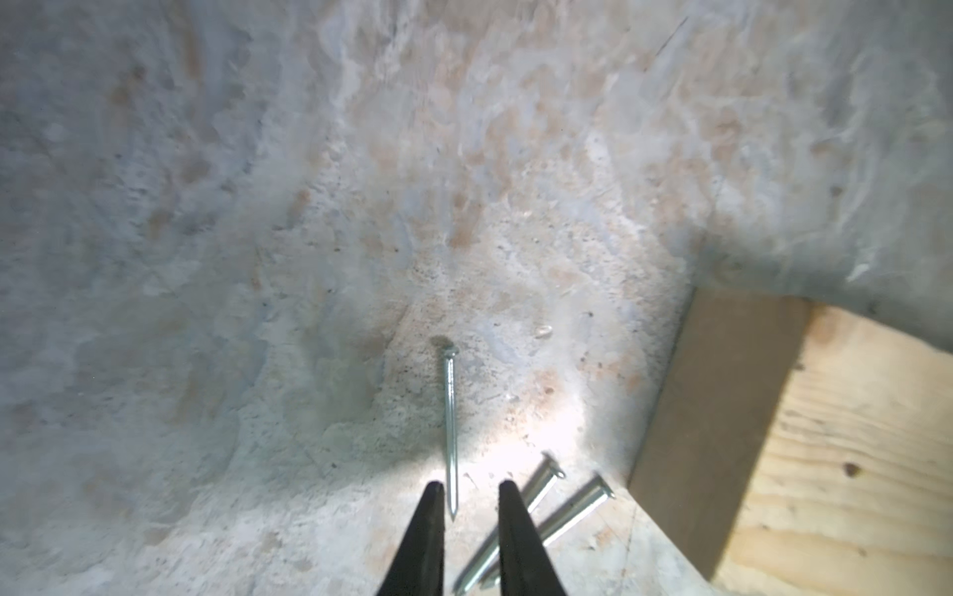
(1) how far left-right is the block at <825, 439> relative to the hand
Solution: Right by 97 millimeters.
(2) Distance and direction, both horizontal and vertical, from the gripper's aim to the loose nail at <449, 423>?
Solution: Left by 7 millimeters, then up by 1 millimeter.
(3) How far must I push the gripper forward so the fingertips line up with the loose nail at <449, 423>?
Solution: 23 millimeters.
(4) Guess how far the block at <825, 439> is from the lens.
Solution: 91 millimeters.
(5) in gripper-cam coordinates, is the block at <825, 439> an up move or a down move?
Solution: Up.
